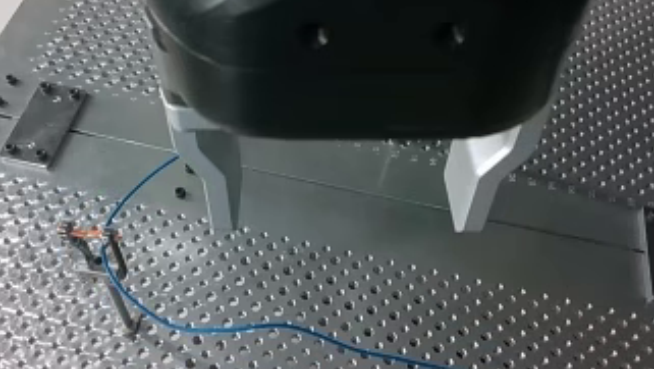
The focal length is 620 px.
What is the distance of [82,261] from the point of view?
0.41m

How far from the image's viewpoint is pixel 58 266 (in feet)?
1.76

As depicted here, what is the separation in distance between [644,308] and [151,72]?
1.773ft

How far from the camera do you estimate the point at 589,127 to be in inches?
26.96

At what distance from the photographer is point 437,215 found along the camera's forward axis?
0.61 m

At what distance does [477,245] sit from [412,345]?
121mm

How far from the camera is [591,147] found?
2.196 ft

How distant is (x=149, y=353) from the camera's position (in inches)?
19.84

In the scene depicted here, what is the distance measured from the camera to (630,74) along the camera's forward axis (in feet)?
2.41

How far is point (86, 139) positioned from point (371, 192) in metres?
0.29

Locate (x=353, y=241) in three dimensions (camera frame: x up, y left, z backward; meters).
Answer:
(-0.053, -0.025, -0.580)

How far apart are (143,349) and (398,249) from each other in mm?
242

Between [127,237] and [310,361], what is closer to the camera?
[310,361]

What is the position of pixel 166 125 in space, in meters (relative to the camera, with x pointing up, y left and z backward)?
(0.061, 0.166, -0.632)

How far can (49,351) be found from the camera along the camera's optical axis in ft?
1.63

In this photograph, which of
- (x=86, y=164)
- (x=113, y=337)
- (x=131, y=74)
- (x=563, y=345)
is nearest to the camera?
(x=113, y=337)

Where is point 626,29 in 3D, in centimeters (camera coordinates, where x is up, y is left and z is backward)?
(18.9, -36.5, -77.7)

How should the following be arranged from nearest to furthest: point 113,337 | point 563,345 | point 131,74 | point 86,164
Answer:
point 113,337
point 563,345
point 86,164
point 131,74

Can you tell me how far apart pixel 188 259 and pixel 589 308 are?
363 millimetres

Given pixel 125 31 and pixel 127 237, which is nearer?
pixel 127 237

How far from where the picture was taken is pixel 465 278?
1.875 ft

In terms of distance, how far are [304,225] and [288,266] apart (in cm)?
4.5
